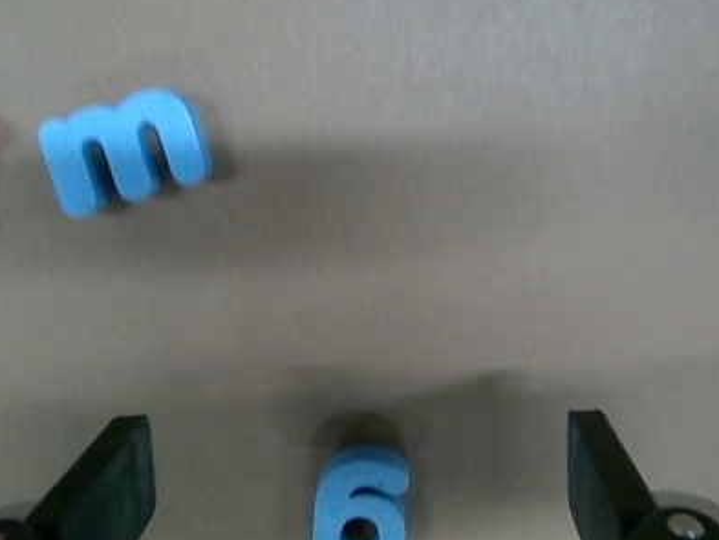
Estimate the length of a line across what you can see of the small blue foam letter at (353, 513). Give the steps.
Physical size ≈ 2.2 cm
Edges: (316, 511), (405, 517)
Apparent size = √((405 - 316)² + (517 - 511)²) = 89 px
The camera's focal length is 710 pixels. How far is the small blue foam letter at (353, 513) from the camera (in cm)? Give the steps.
Distance from the camera = focal length × physical size / apparent size = 710 × 2.2 / 89 = 17.6 cm
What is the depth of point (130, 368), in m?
0.177
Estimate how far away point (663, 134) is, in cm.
17.6
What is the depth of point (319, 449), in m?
0.180
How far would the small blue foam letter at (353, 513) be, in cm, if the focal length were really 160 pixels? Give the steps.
Distance from the camera = focal length × physical size / apparent size = 160 × 2.2 / 89 = 4.0 cm
